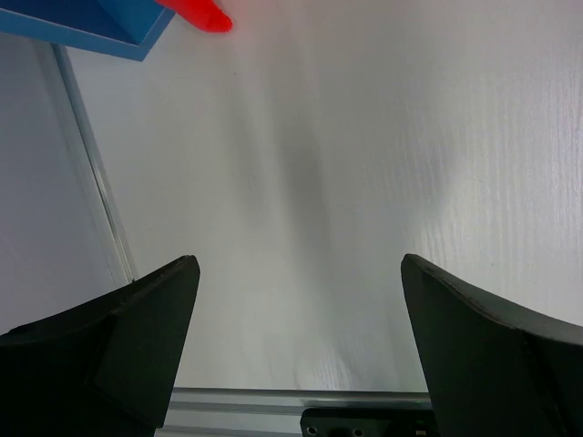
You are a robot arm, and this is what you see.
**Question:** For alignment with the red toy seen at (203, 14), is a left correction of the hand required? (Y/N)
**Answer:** Y

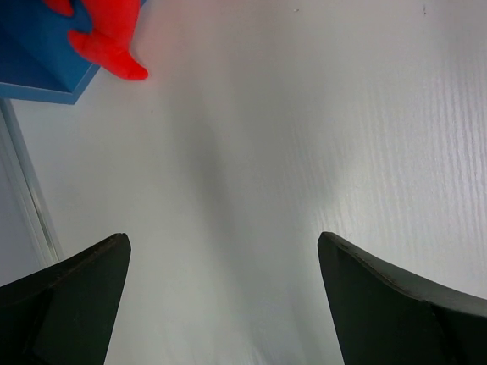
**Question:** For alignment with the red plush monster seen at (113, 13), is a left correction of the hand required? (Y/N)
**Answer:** Y

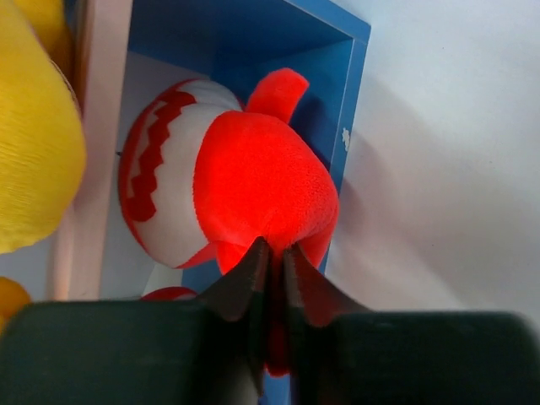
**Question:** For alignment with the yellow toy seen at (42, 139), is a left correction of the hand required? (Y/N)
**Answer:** Y

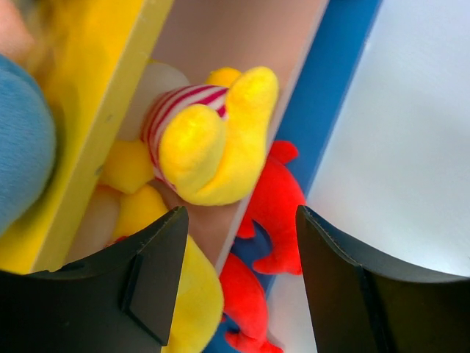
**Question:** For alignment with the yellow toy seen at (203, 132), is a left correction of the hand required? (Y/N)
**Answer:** Y

